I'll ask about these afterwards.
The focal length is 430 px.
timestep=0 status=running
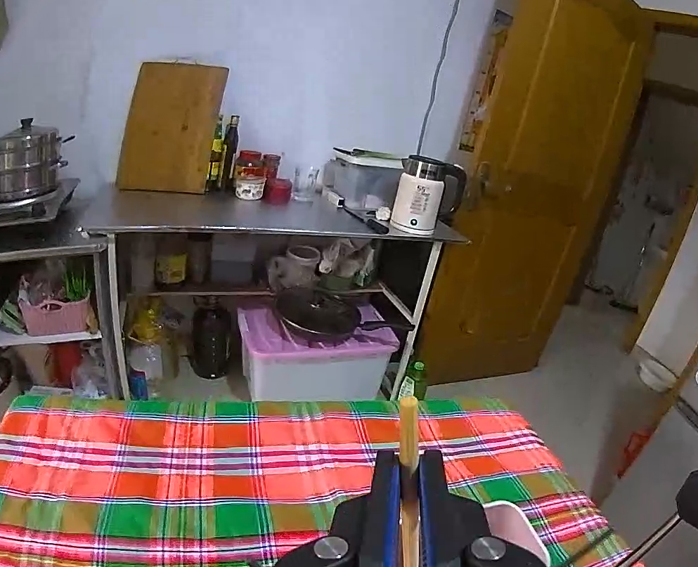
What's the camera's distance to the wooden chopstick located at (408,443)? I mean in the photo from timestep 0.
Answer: Its depth is about 0.11 meters.
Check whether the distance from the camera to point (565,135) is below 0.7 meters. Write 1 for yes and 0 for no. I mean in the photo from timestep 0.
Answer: 0
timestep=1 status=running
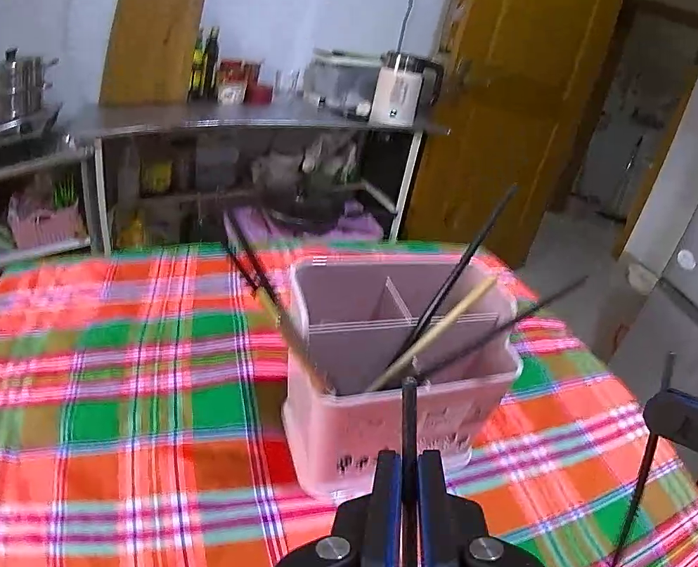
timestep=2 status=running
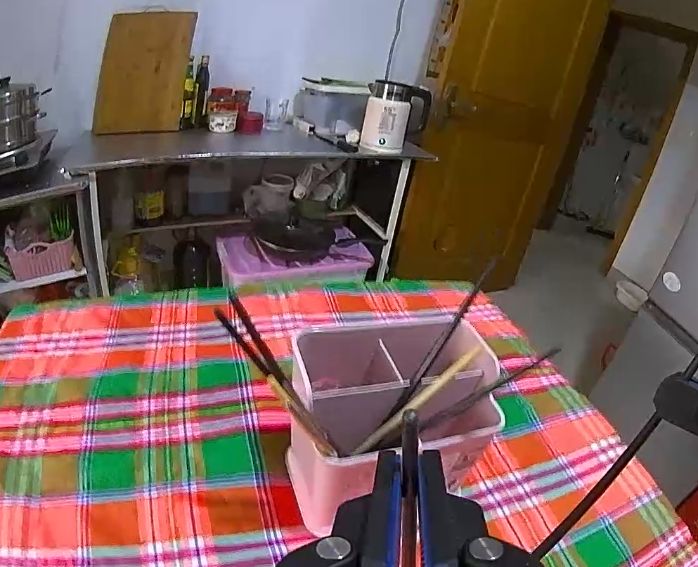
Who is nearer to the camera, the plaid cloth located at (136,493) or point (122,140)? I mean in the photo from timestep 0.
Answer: the plaid cloth located at (136,493)
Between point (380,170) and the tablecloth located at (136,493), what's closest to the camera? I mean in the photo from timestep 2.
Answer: That's the tablecloth located at (136,493).
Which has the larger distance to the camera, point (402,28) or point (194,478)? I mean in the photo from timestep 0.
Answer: Probably point (402,28).
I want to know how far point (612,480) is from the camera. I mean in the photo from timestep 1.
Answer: Roughly 0.32 meters from the viewpoint.
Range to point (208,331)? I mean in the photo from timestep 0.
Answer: That's 1.59 meters.
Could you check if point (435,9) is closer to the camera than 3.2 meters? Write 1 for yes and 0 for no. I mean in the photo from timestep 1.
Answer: 1
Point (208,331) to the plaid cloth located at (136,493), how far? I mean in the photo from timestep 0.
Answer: The distance is about 1.26 meters.
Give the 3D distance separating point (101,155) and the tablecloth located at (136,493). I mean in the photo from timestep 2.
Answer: roughly 1.11 meters
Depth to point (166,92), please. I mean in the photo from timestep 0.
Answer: Roughly 1.27 meters from the viewpoint.
